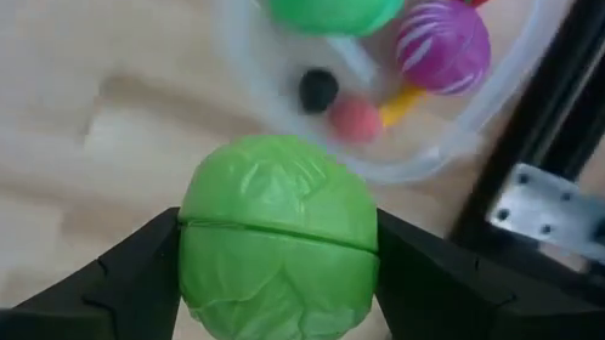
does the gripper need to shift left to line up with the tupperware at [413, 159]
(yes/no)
no
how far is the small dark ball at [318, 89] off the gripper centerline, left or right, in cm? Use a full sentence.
Laterally, the small dark ball at [318, 89] lies away from the gripper tips by 3.2 centimeters to the right.
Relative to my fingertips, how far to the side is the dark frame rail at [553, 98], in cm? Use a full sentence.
Laterally, the dark frame rail at [553, 98] lies away from the gripper tips by 20.9 centimeters to the right.
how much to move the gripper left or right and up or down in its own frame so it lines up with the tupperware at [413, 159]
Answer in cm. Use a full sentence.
The alignment correction needed for the tupperware at [413, 159] in the gripper's frame is 10.9 centimeters to the right and 4.5 centimeters down.
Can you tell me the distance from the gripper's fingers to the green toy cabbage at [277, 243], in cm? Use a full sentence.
The green toy cabbage at [277, 243] lies roughly 2.8 centimeters from the fingertips.
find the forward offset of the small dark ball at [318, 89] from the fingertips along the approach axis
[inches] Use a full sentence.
The approach depth from the fingertips to the small dark ball at [318, 89] is about 5.6 inches.
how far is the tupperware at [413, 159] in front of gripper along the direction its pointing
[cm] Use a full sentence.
The forward distance from the fingertips along the tool axis to the tupperware at [413, 159] is 17.3 centimeters.
